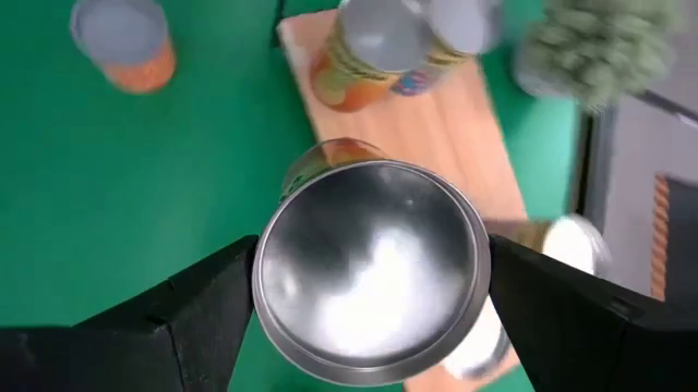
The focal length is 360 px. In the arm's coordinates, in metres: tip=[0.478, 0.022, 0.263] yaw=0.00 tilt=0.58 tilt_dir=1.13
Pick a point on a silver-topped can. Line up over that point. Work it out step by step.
Silver-topped can: at (371, 271)
Going straight down, the gripper lands at: (380, 255)
Gap right in the picture ≈ -0.004 m
Gap up in the picture ≈ -0.005 m
Picture right, in the arm's axes = (cos(yaw), sin(yaw)) = (cos(0.00), sin(0.00)) = (1.000, 0.000)
Picture up, in the arm's axes = (-sin(yaw), cos(yaw)) = (0.000, 1.000)
Move = gap right · picture right + gap up · picture up = -0.004 · (1.000, 0.000) + (-0.005) · (0.000, 1.000) = (-0.004, -0.005) m
Target = tip + move = (0.478, 0.022) + (-0.004, -0.005) = (0.474, 0.017) m
Length of the move = √((-0.004)² + (-0.005)²) = 0.006 m
Lined up before the move (within 0.02 m)? 0.006 < 0.02, so yes
